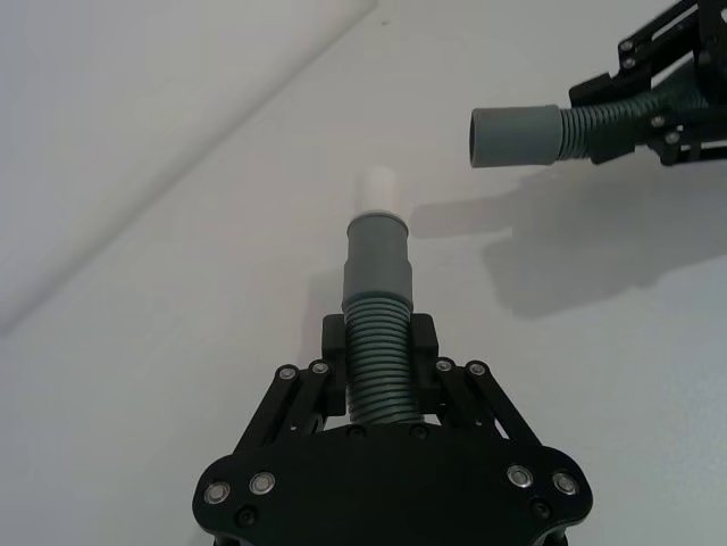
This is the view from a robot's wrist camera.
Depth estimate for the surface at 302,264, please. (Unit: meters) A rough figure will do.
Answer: 0.19
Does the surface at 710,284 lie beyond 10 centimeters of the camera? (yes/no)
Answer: Yes
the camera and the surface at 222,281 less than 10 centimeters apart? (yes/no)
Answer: No
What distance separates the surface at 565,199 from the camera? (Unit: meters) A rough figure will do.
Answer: 0.22
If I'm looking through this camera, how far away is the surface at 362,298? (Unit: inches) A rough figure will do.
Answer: 5
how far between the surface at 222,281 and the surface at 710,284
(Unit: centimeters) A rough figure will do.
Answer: 21
